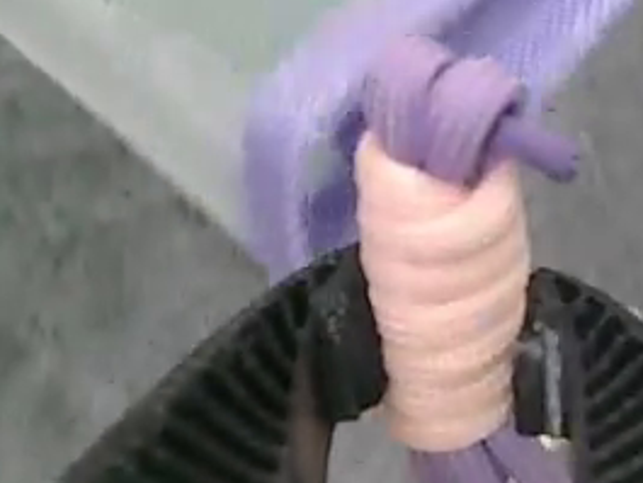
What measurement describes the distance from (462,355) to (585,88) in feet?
0.741

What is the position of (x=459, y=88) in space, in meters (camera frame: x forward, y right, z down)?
(0.108, 0.013, -0.015)

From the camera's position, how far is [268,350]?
0.117 m

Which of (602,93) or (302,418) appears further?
(602,93)

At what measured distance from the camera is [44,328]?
0.962 ft

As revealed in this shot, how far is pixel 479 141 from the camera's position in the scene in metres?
0.108

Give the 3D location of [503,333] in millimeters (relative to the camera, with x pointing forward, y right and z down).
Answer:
(123, 20, 10)

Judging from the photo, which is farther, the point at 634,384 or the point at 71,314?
the point at 71,314

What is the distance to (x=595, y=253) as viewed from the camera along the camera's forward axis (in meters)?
0.331

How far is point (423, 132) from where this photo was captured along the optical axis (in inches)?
4.34

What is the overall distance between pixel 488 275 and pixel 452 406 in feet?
0.054

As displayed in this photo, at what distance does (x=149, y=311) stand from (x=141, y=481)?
0.203 m

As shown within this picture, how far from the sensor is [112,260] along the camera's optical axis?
0.296 metres

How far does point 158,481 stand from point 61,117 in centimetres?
20.8

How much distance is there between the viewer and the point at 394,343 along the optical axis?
0.124 meters

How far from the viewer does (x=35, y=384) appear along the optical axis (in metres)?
0.293

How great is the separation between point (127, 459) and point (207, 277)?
7.99 inches

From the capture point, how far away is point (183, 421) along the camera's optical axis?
0.104 meters

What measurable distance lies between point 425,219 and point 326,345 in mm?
17

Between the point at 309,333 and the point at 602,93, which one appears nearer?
the point at 309,333

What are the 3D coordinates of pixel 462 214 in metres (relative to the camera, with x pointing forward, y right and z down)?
(0.114, 0.014, -0.003)
